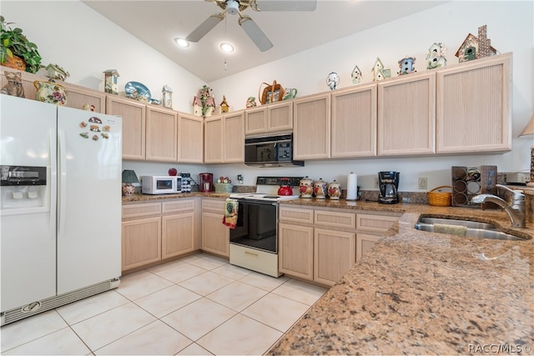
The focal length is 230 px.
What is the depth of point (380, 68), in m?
2.45
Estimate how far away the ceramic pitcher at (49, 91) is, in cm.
215.8
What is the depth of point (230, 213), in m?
2.94
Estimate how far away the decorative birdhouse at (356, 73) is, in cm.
263.1
